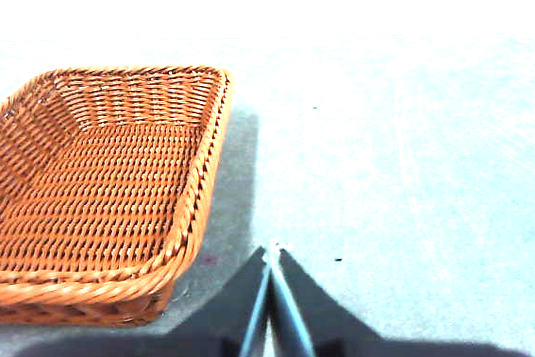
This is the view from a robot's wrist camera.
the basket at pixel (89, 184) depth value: 34.7 cm
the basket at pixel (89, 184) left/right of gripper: left
